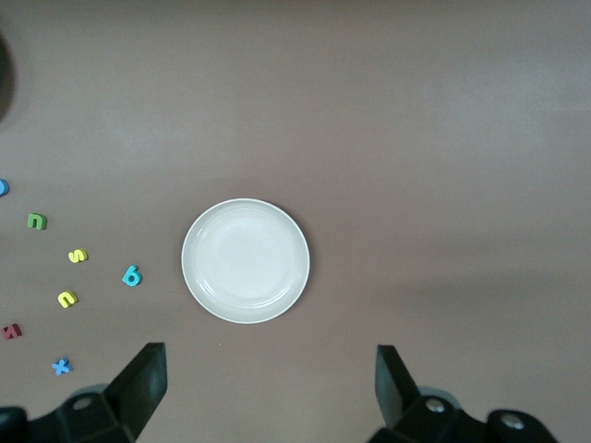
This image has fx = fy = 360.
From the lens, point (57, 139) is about 0.56 m away.
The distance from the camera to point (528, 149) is 0.54 m.
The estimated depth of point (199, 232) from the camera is 0.56 m.
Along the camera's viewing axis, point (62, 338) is 0.61 m out.
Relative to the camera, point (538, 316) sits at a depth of 0.57 m.
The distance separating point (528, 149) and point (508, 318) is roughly 0.27 m.
